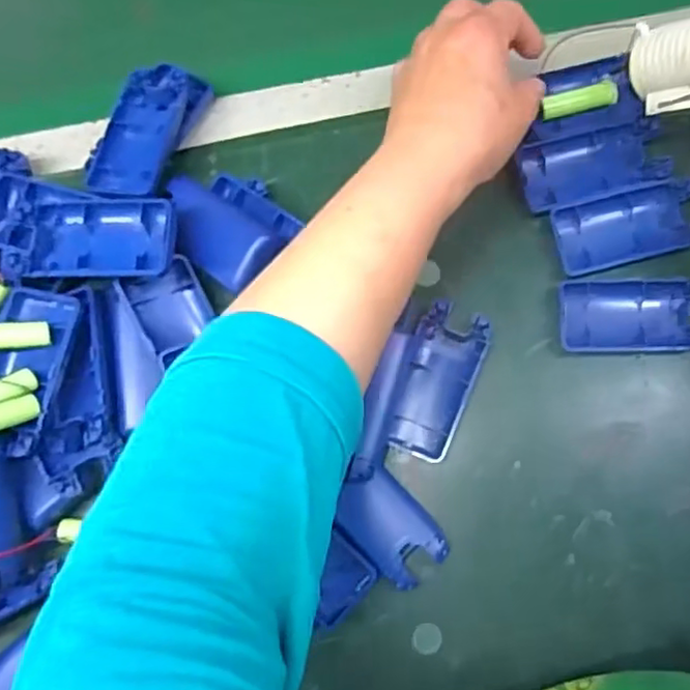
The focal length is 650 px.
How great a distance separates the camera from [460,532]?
0.388 meters

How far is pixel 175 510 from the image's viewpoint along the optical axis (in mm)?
238

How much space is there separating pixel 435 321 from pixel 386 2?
347 mm

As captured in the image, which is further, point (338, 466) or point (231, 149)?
point (231, 149)

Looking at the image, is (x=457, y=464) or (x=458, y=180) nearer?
(x=458, y=180)

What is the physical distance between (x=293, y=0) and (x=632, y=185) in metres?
0.357

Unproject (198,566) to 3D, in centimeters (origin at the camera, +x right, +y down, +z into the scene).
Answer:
(-5.0, 7.9, 23.3)

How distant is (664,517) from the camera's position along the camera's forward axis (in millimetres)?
366

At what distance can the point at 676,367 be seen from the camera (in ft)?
1.266

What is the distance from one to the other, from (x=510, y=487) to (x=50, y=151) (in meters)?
0.387

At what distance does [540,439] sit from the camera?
0.389 metres

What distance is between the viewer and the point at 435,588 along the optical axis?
15.04 inches

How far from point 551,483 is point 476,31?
25.4 cm

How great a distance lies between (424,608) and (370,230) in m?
0.231

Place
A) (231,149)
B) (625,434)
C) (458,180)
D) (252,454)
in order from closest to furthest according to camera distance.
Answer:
(252,454)
(458,180)
(625,434)
(231,149)

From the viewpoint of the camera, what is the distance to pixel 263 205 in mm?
414

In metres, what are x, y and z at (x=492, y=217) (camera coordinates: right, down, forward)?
(0.099, -0.083, 0.423)

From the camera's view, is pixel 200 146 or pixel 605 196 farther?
pixel 200 146

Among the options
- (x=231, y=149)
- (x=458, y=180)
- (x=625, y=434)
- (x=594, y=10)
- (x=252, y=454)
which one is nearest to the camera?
(x=252, y=454)

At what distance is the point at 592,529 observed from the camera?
14.59 inches

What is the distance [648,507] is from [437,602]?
14.0cm

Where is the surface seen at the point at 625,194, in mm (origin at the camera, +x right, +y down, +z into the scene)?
(181, -96, 402)

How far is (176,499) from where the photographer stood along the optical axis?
240 millimetres
